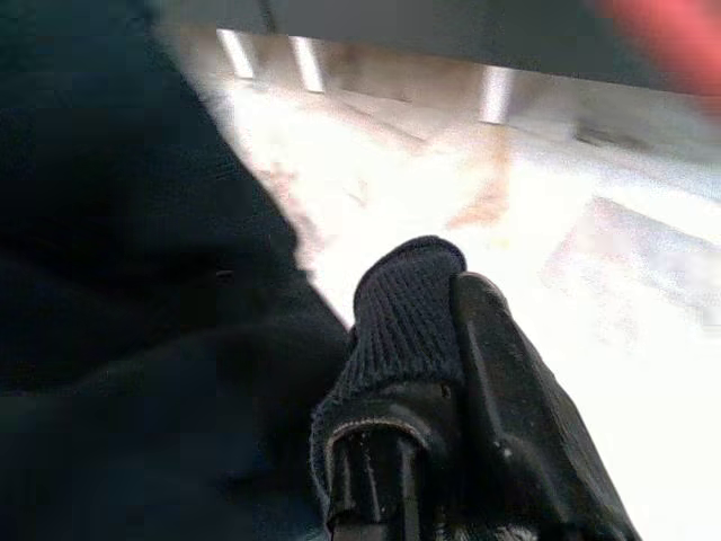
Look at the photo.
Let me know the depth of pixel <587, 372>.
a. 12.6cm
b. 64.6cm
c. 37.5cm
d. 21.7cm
b.
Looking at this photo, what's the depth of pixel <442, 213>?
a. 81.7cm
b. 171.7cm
a.
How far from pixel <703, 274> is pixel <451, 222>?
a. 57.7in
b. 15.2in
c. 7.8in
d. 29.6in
b.
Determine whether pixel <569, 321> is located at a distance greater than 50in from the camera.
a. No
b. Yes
a.
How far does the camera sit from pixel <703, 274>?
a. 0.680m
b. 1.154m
a.
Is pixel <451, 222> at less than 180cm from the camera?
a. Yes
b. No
a.
